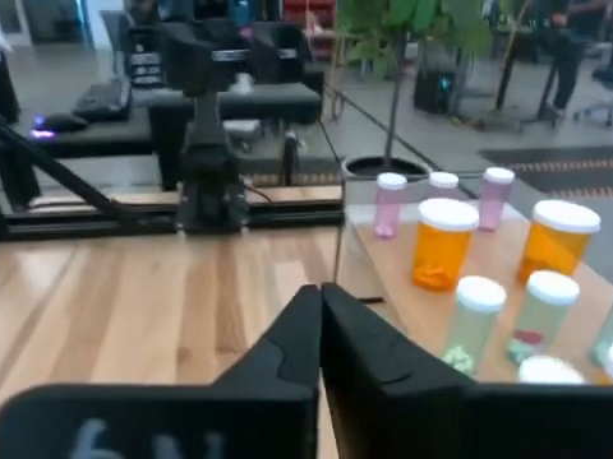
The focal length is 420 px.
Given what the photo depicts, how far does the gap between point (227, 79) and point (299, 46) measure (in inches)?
3.60

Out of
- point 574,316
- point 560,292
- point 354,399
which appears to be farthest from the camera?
point 574,316

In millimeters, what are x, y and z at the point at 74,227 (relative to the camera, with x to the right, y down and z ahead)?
(-395, -3, 672)

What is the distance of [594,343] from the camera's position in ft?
1.002

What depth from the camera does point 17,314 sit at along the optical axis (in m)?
0.501

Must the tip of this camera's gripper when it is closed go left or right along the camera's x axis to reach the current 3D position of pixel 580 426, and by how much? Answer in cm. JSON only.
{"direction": "right", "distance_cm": 2.0}

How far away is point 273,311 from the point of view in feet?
1.770

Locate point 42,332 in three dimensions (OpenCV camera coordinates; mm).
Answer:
(-321, 125, 475)

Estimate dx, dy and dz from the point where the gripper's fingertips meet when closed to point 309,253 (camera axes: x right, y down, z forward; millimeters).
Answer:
(0, 19, 566)

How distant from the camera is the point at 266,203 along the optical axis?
801 millimetres

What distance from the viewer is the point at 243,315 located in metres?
0.528

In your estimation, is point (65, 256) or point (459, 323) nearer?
point (459, 323)

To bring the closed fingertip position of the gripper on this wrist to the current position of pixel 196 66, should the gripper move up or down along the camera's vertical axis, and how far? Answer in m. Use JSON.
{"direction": "up", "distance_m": 0.181}

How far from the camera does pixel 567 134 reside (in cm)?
395.6

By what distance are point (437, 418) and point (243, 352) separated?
1.492 feet

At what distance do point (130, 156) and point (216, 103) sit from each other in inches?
18.43

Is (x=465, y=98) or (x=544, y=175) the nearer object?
(x=544, y=175)

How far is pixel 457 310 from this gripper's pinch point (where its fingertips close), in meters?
0.186

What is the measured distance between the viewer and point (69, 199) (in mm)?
758

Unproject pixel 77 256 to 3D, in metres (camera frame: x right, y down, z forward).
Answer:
(-0.364, 0.043, 0.625)

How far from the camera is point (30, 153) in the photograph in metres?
0.593

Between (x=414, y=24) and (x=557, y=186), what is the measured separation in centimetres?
282.8

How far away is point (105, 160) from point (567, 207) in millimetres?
1030

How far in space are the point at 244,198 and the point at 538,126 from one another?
4.241 m

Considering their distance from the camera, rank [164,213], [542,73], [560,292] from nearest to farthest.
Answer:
1. [560,292]
2. [164,213]
3. [542,73]

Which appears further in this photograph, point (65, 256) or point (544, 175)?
point (544, 175)

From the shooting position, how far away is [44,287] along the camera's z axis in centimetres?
55.2
